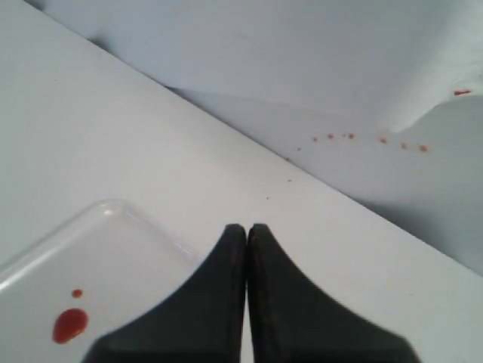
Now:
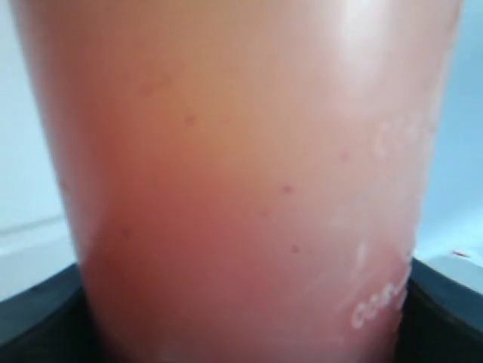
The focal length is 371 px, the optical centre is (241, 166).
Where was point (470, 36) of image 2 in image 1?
out of view
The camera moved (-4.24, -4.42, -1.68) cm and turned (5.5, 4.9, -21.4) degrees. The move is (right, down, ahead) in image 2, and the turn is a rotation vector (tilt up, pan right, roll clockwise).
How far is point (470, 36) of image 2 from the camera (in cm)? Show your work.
Same point in image 1: out of view, so can't triangulate
Estimated depth ≈ 33.4 cm
